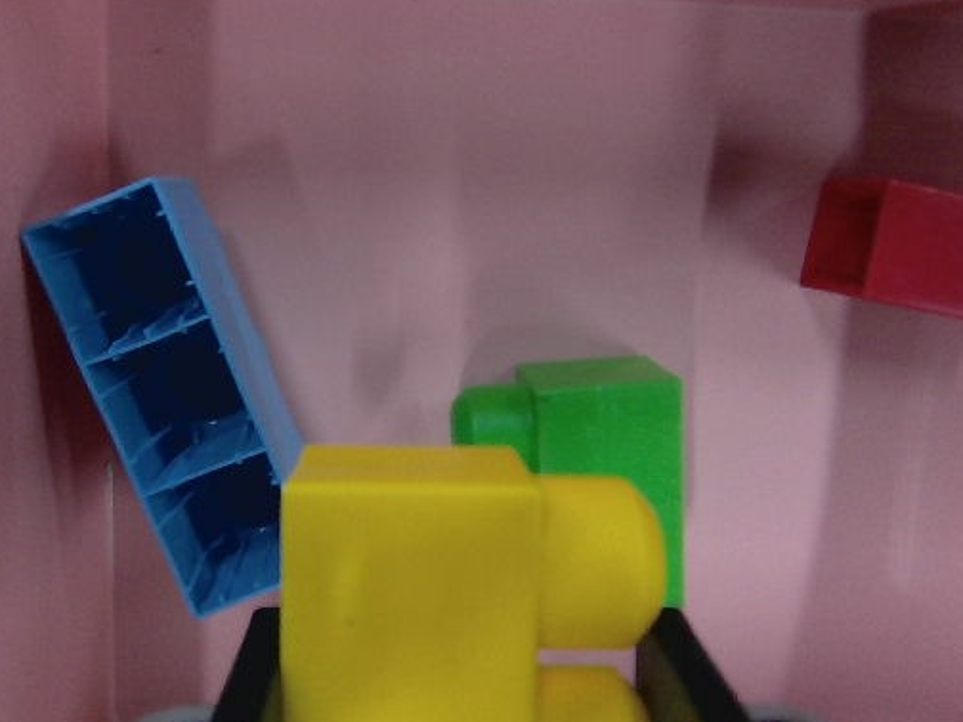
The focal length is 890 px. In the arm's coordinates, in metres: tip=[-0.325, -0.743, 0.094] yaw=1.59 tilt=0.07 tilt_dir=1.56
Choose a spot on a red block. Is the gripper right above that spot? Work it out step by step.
Red block: at (893, 241)
Going straight down, the gripper lands at: (476, 643)
Error right in the picture: about 0.116 m
Error up in the picture: about 0.068 m
Picture right, in the arm's axes = (cos(yaw), sin(yaw)) = (cos(1.59), sin(1.59)) = (-0.019, 1.000)
Picture up, in the arm's axes = (-sin(yaw), cos(yaw)) = (-1.000, -0.019)
Move = error right * picture right + error up * picture up = 0.116 * (-0.019, 1.000) + 0.068 * (-1.000, -0.019) = (-0.070, 0.115) m
New position = tip + move = (-0.325, -0.743) + (-0.070, 0.115) = (-0.395, -0.628) m
Distance to move = sqrt((-0.070)^2 + 0.115^2) = 0.135 m
Lined up (within 0.02 m)? 0.135 >= 0.02, so no
